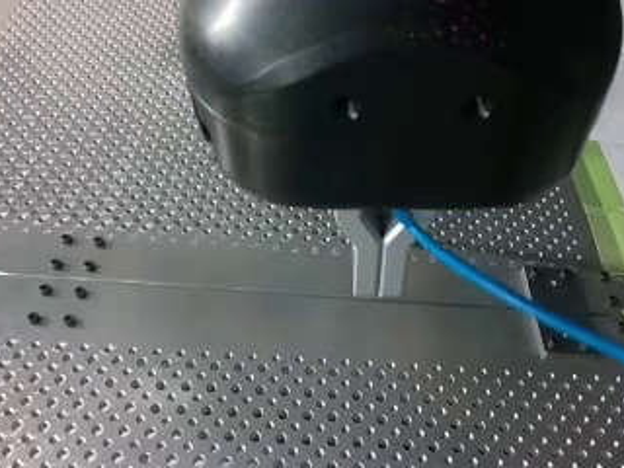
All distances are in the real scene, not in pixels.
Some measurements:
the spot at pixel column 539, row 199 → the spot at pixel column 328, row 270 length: 26.2 cm.
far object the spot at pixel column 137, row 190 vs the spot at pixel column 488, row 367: The spot at pixel column 137, row 190.
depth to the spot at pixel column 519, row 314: 55.0 cm.
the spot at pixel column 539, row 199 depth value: 65.6 cm.
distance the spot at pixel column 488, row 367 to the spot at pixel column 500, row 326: 4.7 cm.
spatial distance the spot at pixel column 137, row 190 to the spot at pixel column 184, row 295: 14.9 cm.
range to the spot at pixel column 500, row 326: 53.9 cm.
